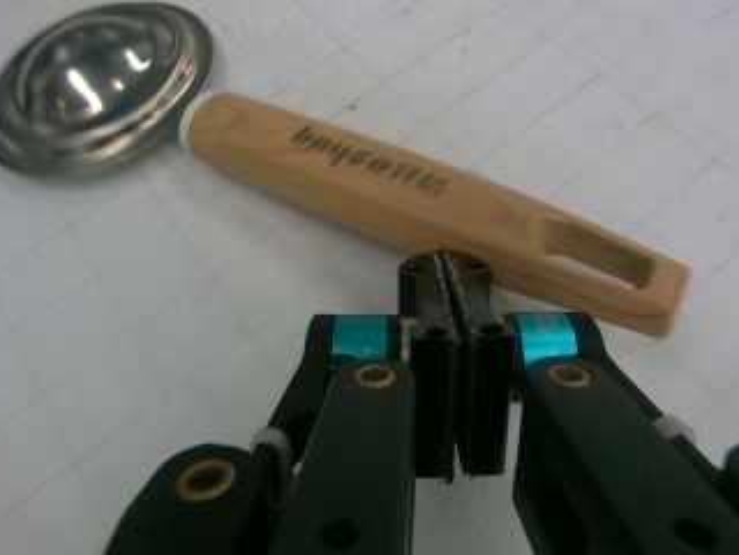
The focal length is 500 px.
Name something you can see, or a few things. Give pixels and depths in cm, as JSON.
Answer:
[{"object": "wooden handle", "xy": [430, 202], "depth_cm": 10.9}]

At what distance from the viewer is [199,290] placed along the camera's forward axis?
0.418 ft

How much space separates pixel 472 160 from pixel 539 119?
0.076 ft

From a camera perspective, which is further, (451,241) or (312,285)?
(312,285)

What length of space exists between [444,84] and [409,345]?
9.6 cm

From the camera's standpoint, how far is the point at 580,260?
10.9cm

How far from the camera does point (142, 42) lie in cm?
15.5

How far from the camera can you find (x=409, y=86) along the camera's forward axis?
14.6cm

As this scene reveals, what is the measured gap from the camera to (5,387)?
0.12 metres

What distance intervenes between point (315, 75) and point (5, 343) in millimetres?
110

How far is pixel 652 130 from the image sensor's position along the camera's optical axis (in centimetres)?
13.1

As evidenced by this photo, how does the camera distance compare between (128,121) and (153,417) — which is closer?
(153,417)

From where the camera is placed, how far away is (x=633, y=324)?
4.18 inches

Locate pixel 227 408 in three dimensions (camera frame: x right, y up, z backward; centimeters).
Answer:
(-3.2, -3.0, -11.5)

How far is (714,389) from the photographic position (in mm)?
104

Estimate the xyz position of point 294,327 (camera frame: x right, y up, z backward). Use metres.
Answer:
(-0.018, -0.012, -0.121)

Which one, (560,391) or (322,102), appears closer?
(560,391)

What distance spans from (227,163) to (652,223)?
10.6 centimetres
